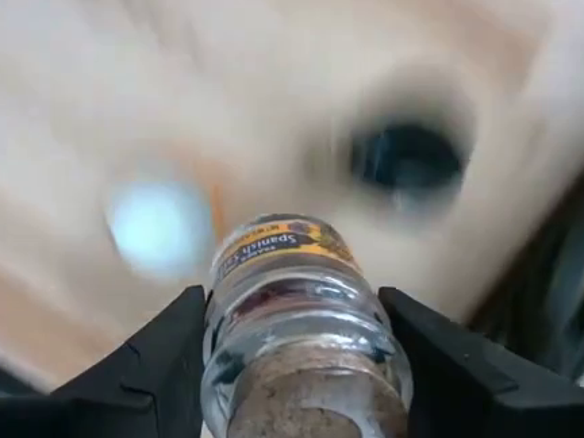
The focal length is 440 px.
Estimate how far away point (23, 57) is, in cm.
23.6
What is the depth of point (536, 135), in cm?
25.8
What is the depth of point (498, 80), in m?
0.25
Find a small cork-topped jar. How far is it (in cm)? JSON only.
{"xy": [308, 384], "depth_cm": 7.1}
